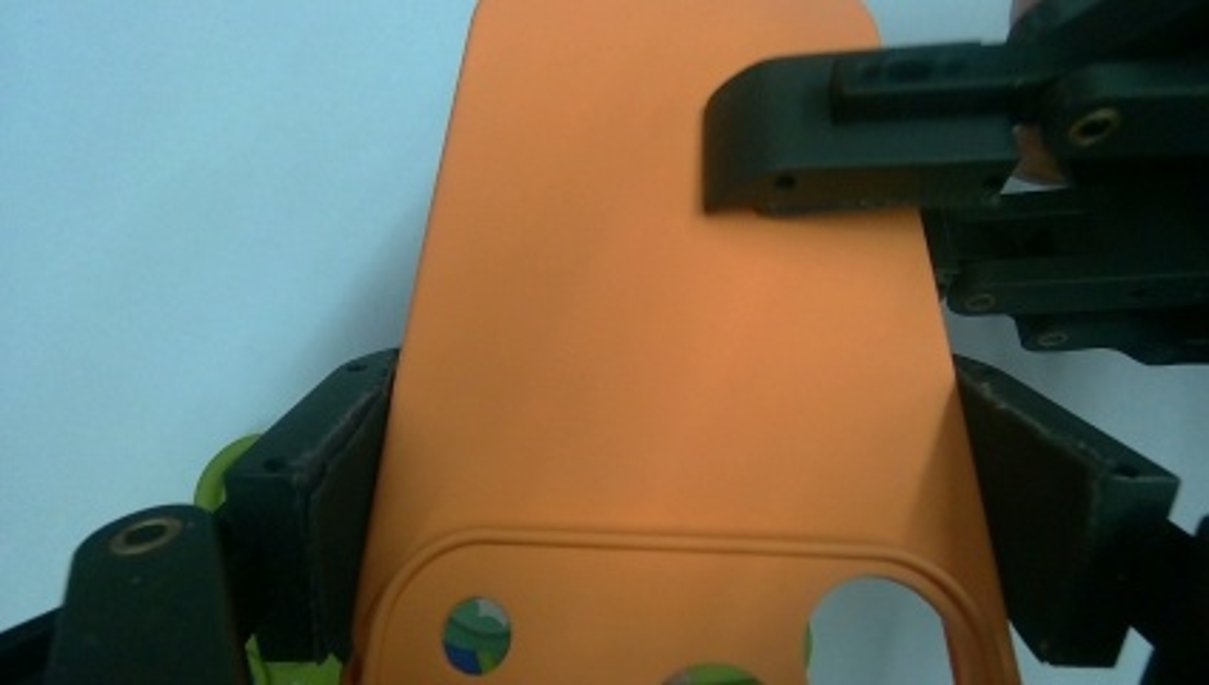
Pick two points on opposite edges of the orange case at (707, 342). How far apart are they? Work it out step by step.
Real size ≈ 6.6 cm
Edge pixels: (406, 342), (945, 342)
Size in pixels = 945 − 406 = 539 px
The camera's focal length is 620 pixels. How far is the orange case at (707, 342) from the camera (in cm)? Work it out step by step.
Depth = focal length × real size ÷ size in pixels = 620 × 6.6 ÷ 539 = 7.6 cm
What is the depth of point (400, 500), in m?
0.069
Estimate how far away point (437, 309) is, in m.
0.075
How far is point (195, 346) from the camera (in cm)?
18.1
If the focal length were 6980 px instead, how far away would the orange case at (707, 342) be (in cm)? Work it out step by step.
Depth = focal length × real size ÷ size in pixels = 6980 × 6.6 ÷ 539 = 85.5 cm
